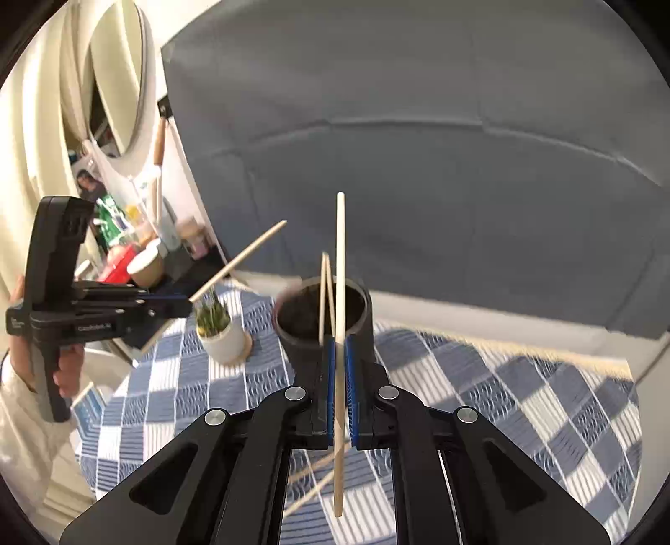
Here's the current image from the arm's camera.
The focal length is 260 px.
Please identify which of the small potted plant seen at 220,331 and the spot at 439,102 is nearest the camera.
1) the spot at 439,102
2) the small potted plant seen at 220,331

1) the spot at 439,102

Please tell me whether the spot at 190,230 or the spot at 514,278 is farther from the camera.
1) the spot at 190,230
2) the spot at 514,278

1) the spot at 190,230

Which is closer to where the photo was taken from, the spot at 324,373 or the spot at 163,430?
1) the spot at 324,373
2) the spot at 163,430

1) the spot at 324,373

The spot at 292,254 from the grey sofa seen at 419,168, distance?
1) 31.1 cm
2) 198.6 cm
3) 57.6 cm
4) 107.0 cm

1) 31.1 cm

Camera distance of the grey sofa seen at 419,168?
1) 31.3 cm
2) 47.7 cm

1) 31.3 cm

